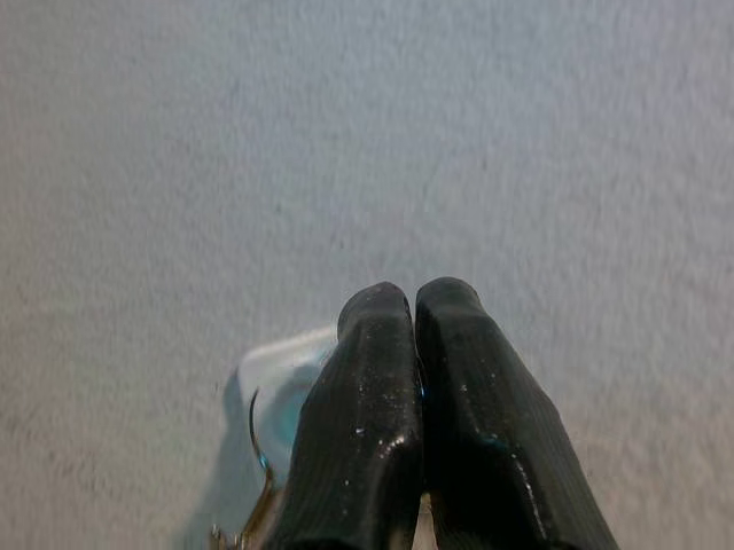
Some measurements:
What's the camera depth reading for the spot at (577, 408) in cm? 10.8 cm
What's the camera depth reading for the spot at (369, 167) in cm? 13.8 cm
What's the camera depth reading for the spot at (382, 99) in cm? 13.8 cm
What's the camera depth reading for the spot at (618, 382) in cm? 10.6 cm
